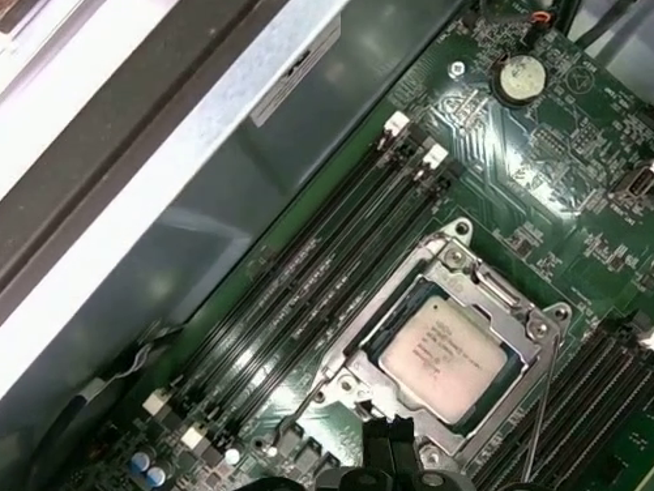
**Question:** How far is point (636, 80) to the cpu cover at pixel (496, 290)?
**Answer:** 12.4 centimetres

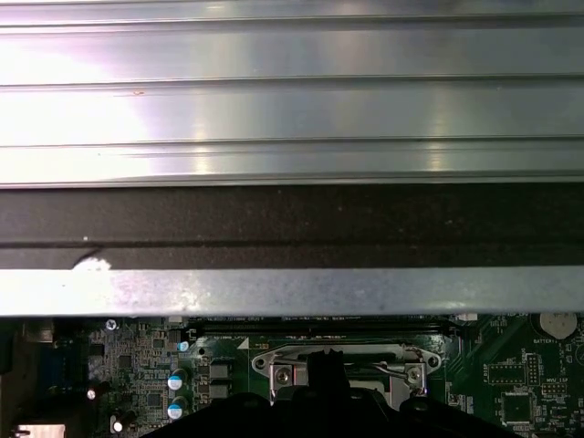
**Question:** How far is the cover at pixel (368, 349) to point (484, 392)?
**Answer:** 6.8 centimetres

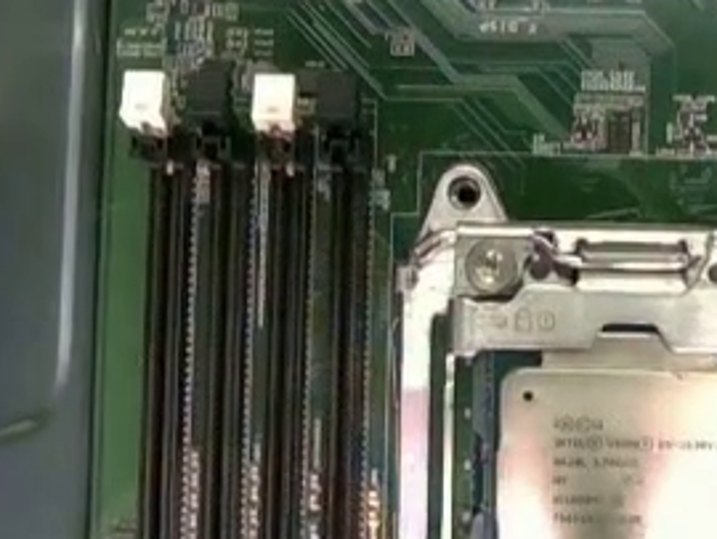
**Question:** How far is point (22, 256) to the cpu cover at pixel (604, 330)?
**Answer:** 9.1 centimetres

